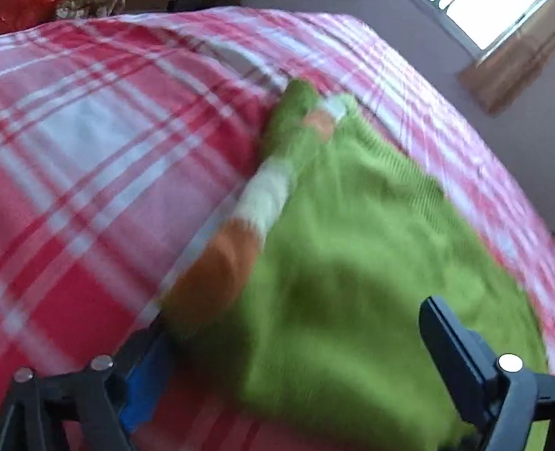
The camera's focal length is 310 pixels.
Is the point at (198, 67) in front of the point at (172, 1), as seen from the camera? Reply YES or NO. YES
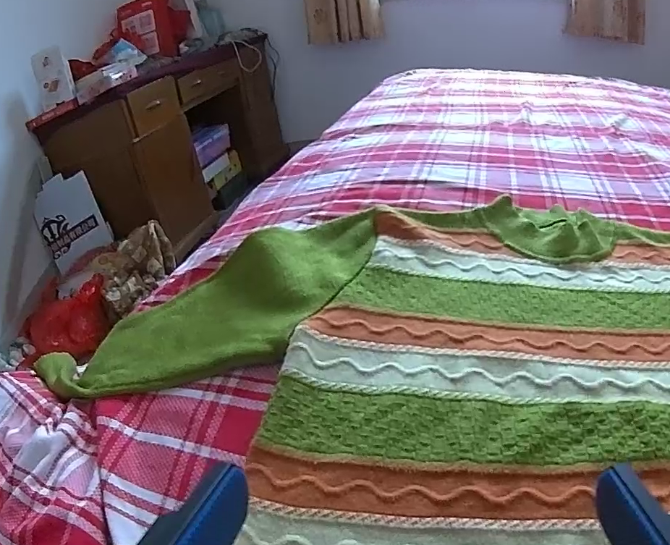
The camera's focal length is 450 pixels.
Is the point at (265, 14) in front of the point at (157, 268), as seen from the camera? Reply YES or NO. NO
